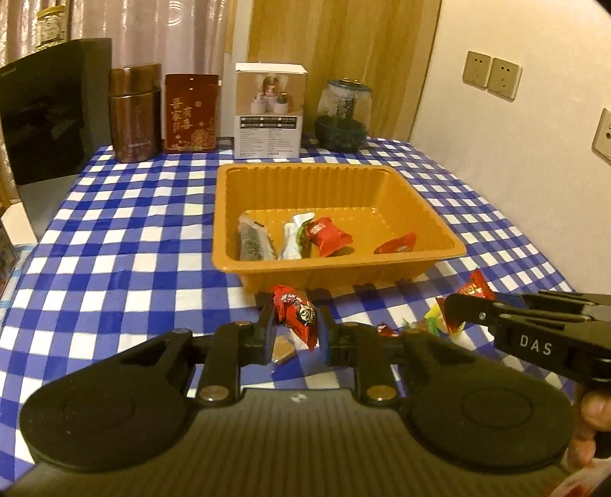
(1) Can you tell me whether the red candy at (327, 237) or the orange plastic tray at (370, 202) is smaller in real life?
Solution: the red candy
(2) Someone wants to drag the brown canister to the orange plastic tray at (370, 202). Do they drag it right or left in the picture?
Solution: right
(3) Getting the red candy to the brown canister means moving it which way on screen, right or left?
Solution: left
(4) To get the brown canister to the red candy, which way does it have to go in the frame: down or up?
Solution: down
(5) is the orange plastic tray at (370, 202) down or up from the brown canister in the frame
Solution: down
